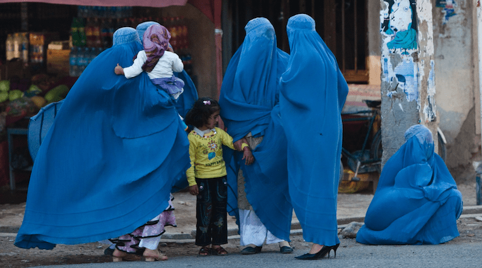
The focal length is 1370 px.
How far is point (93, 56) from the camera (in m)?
16.17
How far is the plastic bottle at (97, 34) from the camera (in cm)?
1615.6
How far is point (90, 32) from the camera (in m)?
16.16
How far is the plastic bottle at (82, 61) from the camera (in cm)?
1610.9
